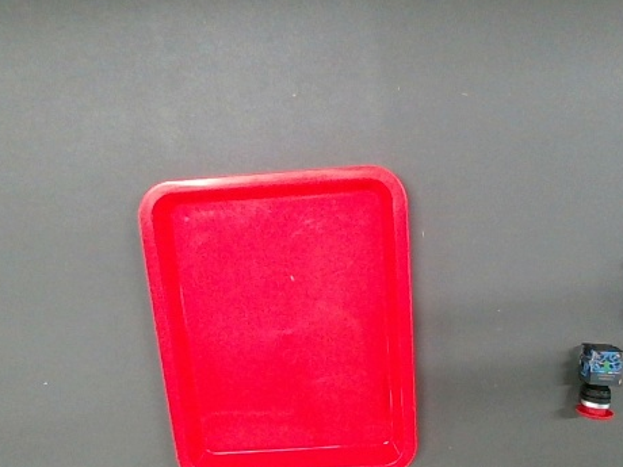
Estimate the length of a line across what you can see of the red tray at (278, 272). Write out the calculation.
Physical size: about 26.5 cm
Opposite edges: (158, 336), (410, 317)
Apparent size = sqrt((410 - 158)^2 + (336 - 317)^2) = 253 px
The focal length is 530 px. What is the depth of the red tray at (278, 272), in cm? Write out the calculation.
Distance = focal length * physical size / apparent size = 530 * 26.5 / 253 = 55.5 cm
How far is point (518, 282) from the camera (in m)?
0.557
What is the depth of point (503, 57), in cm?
50.3
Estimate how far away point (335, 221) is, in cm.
54.0
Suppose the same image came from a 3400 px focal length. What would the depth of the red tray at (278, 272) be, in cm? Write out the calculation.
Distance = focal length * physical size / apparent size = 3400 * 26.5 / 253 = 356.1 cm
